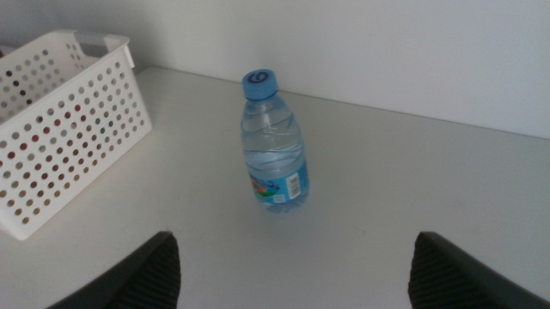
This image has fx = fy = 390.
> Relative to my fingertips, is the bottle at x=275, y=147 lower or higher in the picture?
In the picture, the bottle at x=275, y=147 appears higher than the fingertips.
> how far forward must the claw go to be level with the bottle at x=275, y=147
The bottle at x=275, y=147 is 0.264 m ahead.
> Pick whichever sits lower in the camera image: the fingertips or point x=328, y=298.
In the camera image, point x=328, y=298 appears lower than the fingertips.
